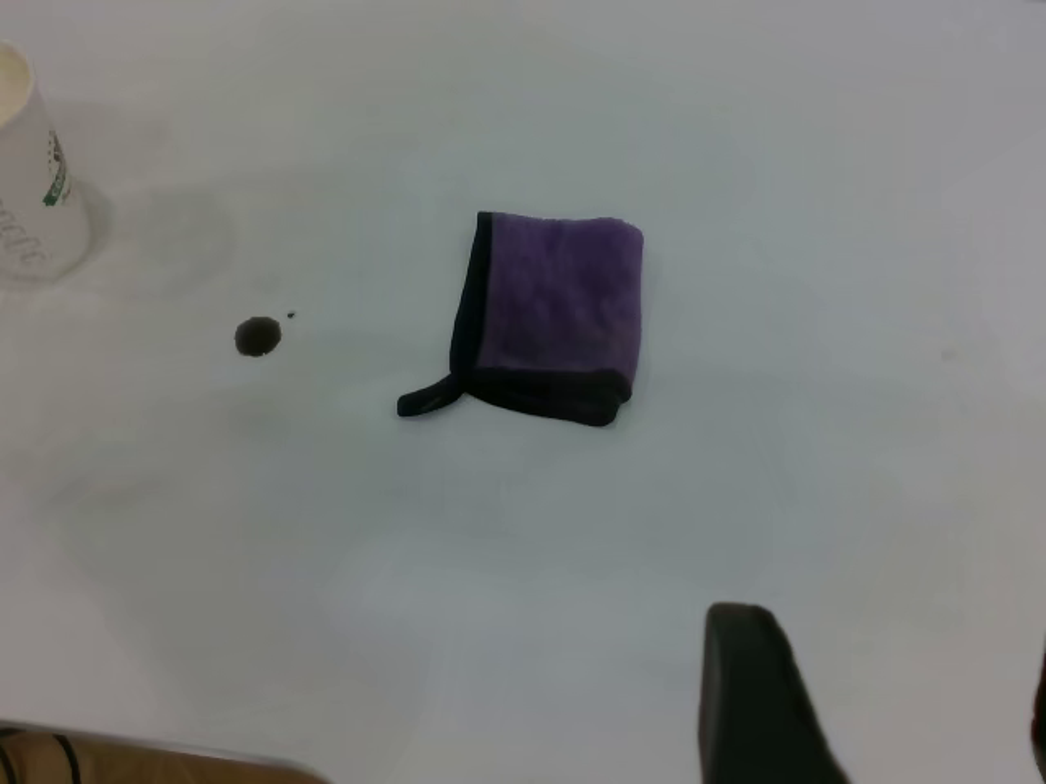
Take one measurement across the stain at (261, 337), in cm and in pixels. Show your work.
Physical span ≈ 2.6 cm
Opposite edges: (234, 337), (280, 337)
Apparent span = 280 - 234 = 46 px
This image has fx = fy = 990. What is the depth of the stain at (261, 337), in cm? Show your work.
Distance = focal length · physical span / apparent span = 990 · 2.6 / 46 = 56.0 cm
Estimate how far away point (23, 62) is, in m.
0.53
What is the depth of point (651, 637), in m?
0.48
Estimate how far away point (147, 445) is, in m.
0.54
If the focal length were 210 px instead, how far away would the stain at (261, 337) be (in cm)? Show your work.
Distance = focal length · physical span / apparent span = 210 · 2.6 / 46 = 11.9 cm
